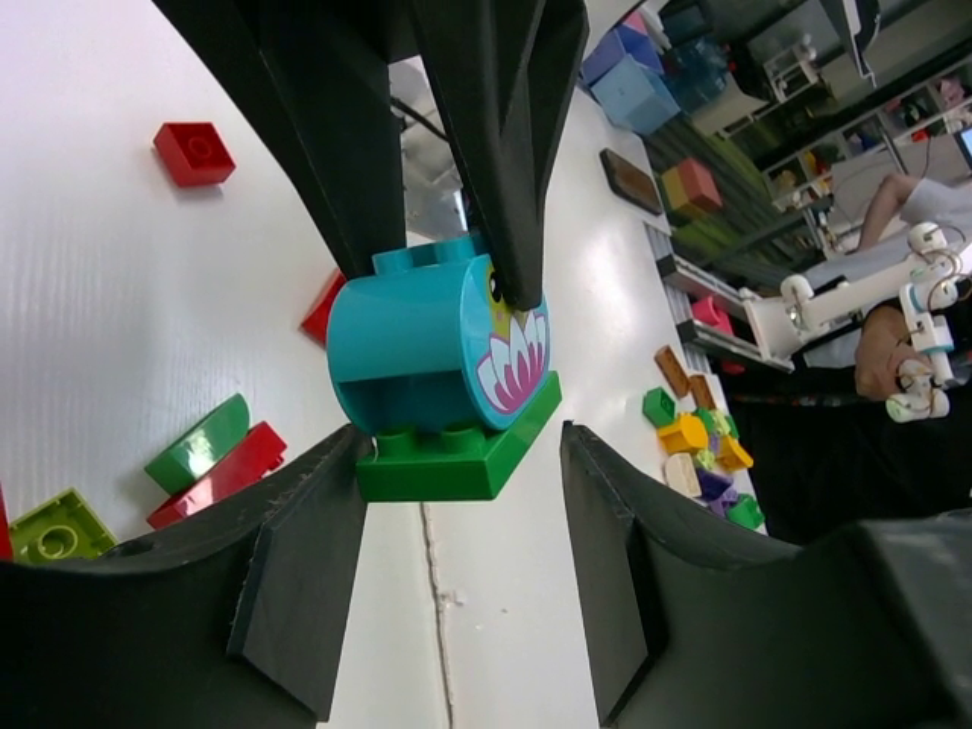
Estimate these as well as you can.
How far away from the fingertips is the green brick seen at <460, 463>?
1.1 inches, roughly.
